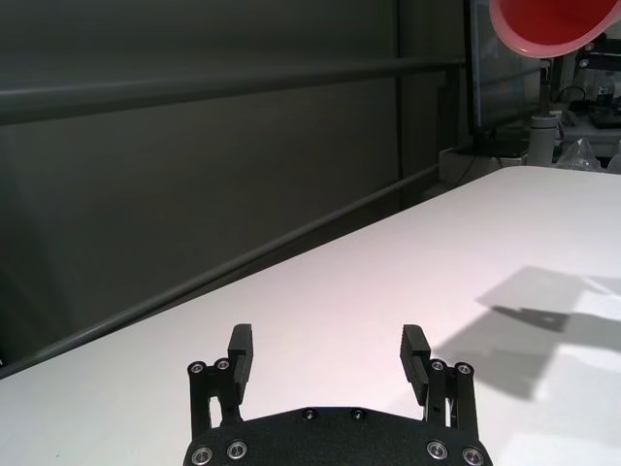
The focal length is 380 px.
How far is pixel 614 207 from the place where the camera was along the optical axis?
0.553 m

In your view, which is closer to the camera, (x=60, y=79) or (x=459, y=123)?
(x=60, y=79)

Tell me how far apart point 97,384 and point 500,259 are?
429 millimetres

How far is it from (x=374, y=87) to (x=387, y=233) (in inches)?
36.82

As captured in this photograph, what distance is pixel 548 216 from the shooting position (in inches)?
21.53

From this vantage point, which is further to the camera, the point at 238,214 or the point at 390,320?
the point at 238,214

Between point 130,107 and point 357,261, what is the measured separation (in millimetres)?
410

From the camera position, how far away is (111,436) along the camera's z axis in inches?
10.29

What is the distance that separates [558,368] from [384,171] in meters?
1.242

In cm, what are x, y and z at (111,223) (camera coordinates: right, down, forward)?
(-40.4, -1.8, 78.0)

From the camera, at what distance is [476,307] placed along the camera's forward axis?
360mm

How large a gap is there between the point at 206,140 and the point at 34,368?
656 millimetres

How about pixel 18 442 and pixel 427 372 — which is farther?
pixel 18 442

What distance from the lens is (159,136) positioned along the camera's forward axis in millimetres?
816

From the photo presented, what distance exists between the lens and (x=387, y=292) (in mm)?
399

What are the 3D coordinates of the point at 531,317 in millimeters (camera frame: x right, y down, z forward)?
(199, 76, 336)

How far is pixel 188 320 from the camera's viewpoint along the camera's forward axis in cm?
38.7

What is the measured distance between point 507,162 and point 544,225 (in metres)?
0.721

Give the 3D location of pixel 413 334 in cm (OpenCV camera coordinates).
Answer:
(4.7, 4.5, 16.8)

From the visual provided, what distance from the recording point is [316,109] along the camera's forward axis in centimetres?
115.0

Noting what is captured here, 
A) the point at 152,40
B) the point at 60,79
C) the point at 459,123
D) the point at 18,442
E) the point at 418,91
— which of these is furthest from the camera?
the point at 418,91

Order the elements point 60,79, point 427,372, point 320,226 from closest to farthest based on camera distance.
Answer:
point 427,372
point 60,79
point 320,226

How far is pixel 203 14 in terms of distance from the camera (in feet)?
2.774
